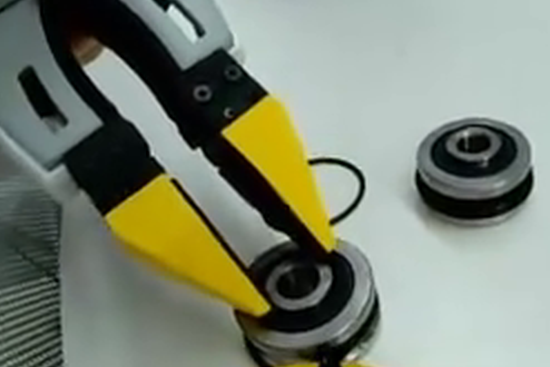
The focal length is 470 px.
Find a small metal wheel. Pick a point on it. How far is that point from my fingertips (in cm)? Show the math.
Where the fingertips would meet: at (344, 343), depth ≈ 12.5 cm
Small metal wheel: at (470, 163), depth ≈ 15.6 cm
Ahead = object depth − fingertip depth = 15.6 − 12.5 = 3.1 cm
Right of the fingertips ≈ 4.4 cm
Down from the fingertips ≈ -5.0 cm
Straight-line distance = √(ahead² + right² + down²) = √(3.1² + 4.4² + (-5.0)²) = 7.3 cm
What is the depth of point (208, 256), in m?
0.115
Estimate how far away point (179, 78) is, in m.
0.136
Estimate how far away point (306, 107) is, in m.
0.252
